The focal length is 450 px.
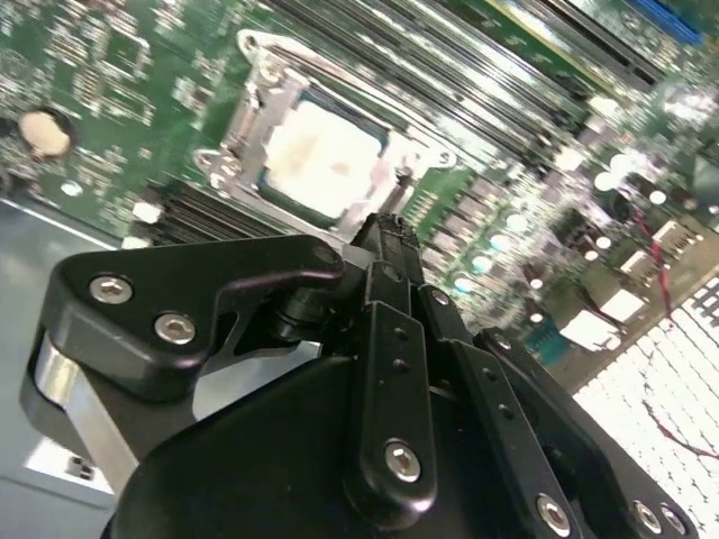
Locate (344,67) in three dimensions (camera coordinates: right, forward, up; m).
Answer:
(-0.005, 0.180, 0.081)

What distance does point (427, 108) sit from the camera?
188 millimetres

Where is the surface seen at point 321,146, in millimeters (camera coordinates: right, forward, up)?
(-15, 191, 52)

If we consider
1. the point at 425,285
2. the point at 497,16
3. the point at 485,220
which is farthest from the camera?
the point at 485,220

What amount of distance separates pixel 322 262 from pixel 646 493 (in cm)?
8.0

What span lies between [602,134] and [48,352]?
210mm

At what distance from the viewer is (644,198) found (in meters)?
0.202

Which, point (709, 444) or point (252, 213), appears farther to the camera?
point (252, 213)

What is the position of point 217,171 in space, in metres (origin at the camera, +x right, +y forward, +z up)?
(-0.064, 0.204, 0.044)

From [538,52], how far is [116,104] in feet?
0.580

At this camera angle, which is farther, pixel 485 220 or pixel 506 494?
pixel 485 220

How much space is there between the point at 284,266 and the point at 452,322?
4.6 centimetres

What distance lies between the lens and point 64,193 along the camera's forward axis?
21.6cm

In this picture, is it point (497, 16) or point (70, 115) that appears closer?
point (497, 16)

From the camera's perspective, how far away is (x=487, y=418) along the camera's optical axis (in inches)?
3.13

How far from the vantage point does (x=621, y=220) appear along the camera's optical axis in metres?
0.194

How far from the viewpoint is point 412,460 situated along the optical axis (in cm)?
6.4

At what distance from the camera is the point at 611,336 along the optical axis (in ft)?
0.697

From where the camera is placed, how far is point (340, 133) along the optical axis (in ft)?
0.617

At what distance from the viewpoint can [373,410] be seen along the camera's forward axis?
6.9 centimetres

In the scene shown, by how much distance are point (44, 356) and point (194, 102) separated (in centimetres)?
14.9

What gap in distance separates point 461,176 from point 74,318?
6.80 inches

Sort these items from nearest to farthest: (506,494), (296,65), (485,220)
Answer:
(506,494) < (296,65) < (485,220)
